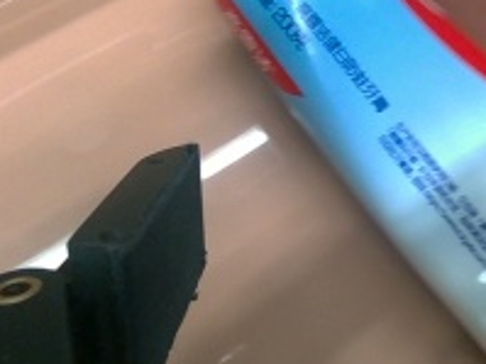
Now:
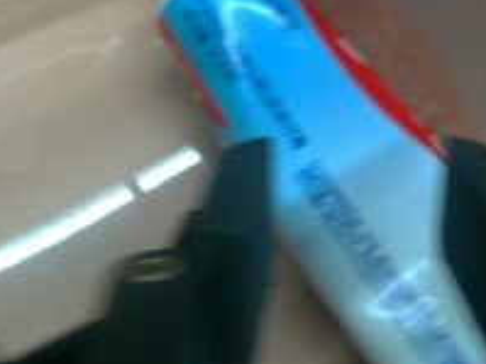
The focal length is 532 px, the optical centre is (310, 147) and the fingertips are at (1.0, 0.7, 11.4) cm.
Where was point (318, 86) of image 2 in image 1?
[395, 45]
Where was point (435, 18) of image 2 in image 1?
out of view
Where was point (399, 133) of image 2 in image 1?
out of view
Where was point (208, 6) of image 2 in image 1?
out of view
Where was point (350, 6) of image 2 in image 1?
out of view
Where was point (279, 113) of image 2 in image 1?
[357, 74]
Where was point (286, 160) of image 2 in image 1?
[368, 125]
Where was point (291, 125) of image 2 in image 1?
[369, 87]
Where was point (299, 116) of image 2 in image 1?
[375, 77]
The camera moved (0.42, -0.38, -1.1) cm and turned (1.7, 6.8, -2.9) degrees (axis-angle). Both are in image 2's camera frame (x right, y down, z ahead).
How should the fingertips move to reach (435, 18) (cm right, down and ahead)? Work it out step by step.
Match in image 1: out of view, so can't triangulate
Depth by eye ~ 11.9 cm
Right of the camera = (x - centre x) * depth / focal length = (435 - 310) * 11.9 / 532 = 2.8 cm
Down from the camera = (y - centre y) * depth / focal length = (18 - 147) * 11.9 / 532 = -2.9 cm
From the fingertips = (right, down, depth) - fingertips = (2.8, -2.9, 11.9) - (1.0, 0.7, 11.4) = (1.8, -3.6, 0.5) cm
Between the fingers? no
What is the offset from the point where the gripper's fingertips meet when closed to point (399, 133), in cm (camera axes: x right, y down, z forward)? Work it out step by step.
Match in image 1: out of view, so can't triangulate
Depth by eye ~ 12.6 cm
Right of the camera = (x - centre x) * depth / focal length = (399 - 310) * 12.6 / 532 = 2.1 cm
Down from the camera = (y - centre y) * depth / focal length = (133 - 147) * 12.6 / 532 = -0.3 cm
From the fingertips = (right, down, depth) - fingertips = (2.1, -0.3, 12.6) - (1.0, 0.7, 11.4) = (1.1, -1.0, 1.2) cm
Between the fingers? no
